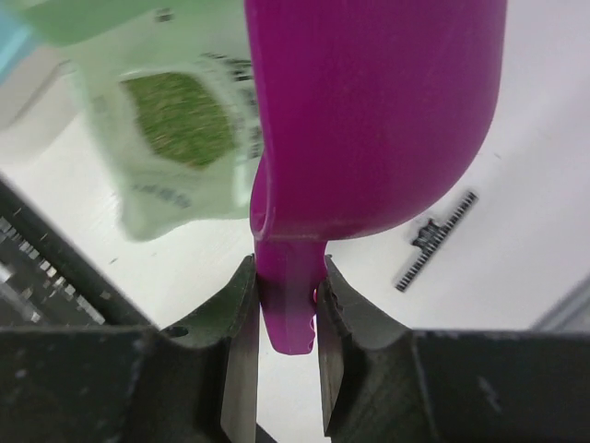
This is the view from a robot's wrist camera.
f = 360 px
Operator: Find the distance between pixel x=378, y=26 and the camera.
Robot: Close to 6.2 centimetres.
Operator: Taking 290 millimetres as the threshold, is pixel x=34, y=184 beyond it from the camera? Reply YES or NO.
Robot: YES.
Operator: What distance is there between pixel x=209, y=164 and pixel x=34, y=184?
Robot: About 37.9 centimetres, straight-line.
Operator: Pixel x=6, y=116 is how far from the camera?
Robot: About 44.1 centimetres.
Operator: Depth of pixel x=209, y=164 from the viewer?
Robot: That's 22.1 centimetres.
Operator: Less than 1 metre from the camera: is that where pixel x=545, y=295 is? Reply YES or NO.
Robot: YES.
